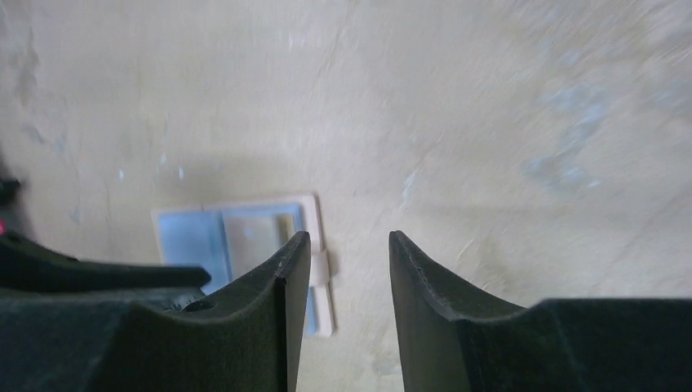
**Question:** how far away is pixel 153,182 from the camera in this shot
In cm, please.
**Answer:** 30.1 cm.

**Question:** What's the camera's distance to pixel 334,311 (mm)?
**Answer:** 256 mm.

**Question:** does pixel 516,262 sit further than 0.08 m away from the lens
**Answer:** Yes.

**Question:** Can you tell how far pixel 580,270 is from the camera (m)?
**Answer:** 0.195 m.

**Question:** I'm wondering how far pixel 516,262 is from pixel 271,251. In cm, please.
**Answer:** 16.8 cm.

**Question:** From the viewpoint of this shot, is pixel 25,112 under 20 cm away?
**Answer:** No.

